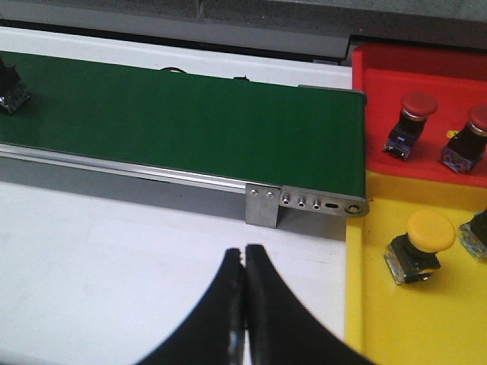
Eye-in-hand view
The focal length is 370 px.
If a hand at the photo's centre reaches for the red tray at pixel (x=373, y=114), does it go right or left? Right.
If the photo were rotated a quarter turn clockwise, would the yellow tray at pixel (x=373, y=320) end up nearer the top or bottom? Bottom.
